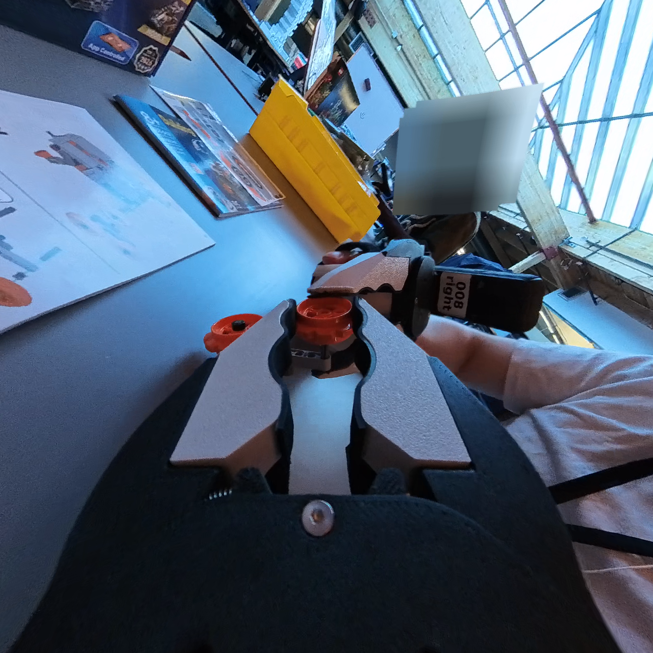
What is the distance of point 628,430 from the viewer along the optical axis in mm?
277

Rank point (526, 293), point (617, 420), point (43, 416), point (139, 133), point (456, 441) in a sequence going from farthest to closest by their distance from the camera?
1. point (617, 420)
2. point (139, 133)
3. point (526, 293)
4. point (43, 416)
5. point (456, 441)

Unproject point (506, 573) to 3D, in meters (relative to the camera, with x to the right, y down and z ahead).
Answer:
(0.029, 0.039, 0.043)

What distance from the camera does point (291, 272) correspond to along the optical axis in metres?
0.32

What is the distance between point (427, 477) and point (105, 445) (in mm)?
119

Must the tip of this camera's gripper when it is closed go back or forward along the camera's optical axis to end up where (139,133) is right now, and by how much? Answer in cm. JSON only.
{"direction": "forward", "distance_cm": 8.6}

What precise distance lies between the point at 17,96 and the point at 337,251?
0.21 m

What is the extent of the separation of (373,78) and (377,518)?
4.20m

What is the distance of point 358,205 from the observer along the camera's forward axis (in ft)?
1.73

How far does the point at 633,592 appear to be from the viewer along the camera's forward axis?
0.676 ft

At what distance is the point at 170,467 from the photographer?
2.46 inches

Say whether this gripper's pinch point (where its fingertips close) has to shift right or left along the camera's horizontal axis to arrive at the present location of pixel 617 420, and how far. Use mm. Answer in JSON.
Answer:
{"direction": "right", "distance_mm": 314}

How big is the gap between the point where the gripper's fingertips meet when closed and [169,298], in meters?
0.10

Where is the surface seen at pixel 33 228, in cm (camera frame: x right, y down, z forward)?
(-13.5, -4.5, 12.6)

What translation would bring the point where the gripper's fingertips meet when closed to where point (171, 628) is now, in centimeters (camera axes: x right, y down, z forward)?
(-2.1, 5.7, -11.4)

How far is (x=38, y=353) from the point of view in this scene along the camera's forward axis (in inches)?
4.19

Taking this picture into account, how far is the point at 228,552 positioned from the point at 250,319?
0.408 feet

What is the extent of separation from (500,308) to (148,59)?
42.5 centimetres

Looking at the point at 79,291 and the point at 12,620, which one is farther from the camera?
the point at 79,291

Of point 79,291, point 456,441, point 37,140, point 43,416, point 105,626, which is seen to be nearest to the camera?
point 105,626

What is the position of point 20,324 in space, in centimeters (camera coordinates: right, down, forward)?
(-11.9, -0.1, 10.7)

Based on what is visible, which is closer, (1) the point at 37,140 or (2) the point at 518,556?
(2) the point at 518,556

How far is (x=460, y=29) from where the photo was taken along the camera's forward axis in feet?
14.95

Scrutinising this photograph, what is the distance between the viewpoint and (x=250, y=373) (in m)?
0.09

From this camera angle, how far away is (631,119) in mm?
4713

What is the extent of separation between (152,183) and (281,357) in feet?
0.67

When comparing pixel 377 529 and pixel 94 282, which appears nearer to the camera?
pixel 377 529
